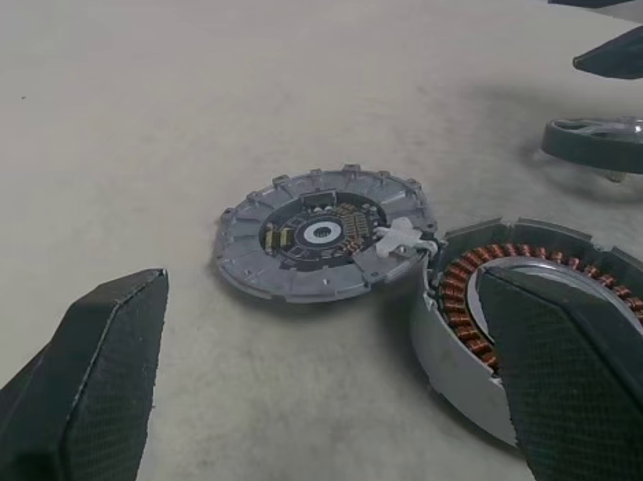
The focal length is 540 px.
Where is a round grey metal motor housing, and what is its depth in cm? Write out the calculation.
Location: (297, 243)
Edge pixels: (215, 255), (431, 215)
Apparent span = sqrt((431 - 215)**2 + (255 - 215)**2) = 220 px
Real span ~ 8.1 cm
Distance = focal length * real span / apparent span = 540 * 8.1 / 220 = 19.9 cm
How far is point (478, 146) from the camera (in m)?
0.283
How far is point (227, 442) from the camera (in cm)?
14.7
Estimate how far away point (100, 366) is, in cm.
6.8
